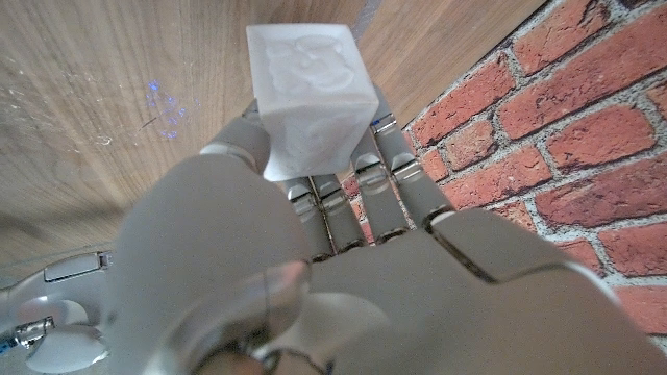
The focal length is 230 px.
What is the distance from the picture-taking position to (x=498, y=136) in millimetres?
378

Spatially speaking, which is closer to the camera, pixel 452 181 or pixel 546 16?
pixel 546 16

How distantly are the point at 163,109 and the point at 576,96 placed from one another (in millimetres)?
496

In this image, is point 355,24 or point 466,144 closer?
point 355,24

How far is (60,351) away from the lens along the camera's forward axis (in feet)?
0.79

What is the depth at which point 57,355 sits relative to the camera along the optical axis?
0.24 meters

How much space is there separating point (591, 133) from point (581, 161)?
0.03m

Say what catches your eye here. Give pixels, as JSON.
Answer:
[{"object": "block", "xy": [307, 99]}]

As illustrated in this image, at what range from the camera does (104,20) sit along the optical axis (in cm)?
15.2

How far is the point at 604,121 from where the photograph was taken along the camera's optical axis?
0.29m

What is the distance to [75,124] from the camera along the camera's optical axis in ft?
0.69

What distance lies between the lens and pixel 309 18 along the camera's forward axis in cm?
20.4

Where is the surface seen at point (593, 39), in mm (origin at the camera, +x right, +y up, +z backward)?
(324, 174, -284)

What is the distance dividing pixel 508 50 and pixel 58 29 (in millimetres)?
497

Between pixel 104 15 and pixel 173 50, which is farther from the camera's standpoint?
pixel 173 50

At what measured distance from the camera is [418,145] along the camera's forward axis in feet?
1.64

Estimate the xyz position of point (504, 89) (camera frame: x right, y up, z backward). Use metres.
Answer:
(0.274, 0.149, -0.360)

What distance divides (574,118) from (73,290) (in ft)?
2.17
